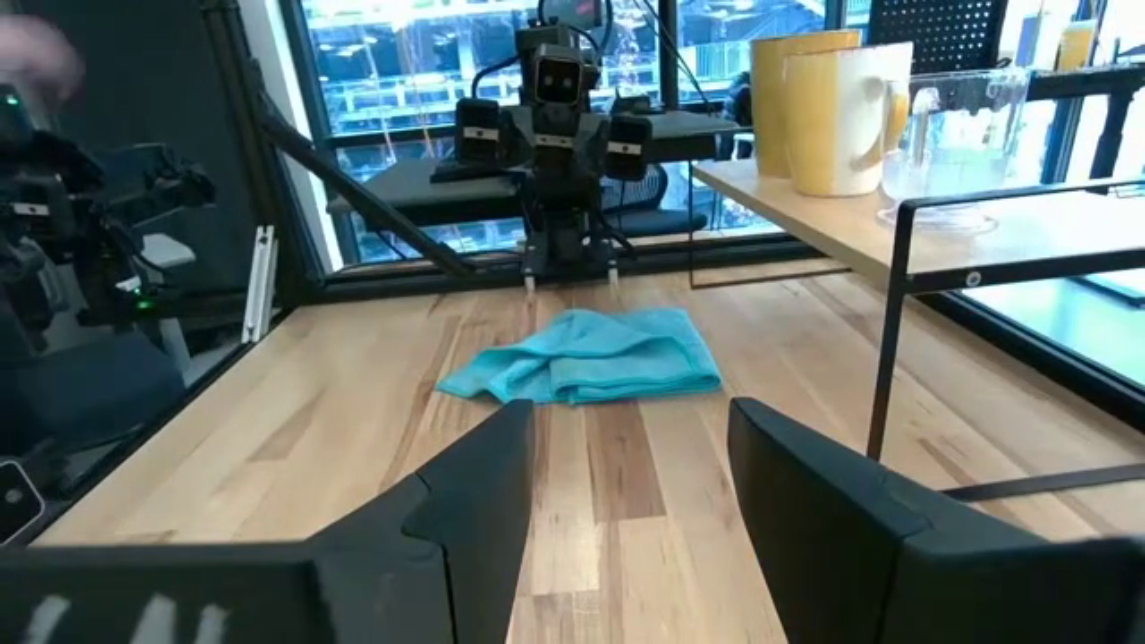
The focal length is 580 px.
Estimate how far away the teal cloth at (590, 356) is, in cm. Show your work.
True size ≈ 21.2 cm
Opposite edges: (476, 356), (711, 356)
Size in pixels = 711 − 476 = 235 px
Distance = focal length × true size / size in pixels = 580 × 21.2 / 235 = 52.3 cm
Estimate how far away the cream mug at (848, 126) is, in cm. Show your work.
True size ≈ 10.2 cm
Opposite edges: (848, 49), (848, 195)
Size in pixels = 195 − 49 = 146 px
Distance = focal length × true size / size in pixels = 580 × 10.2 / 146 = 40.5 cm
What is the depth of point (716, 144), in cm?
107.7
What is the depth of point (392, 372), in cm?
55.3
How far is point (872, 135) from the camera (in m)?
0.40
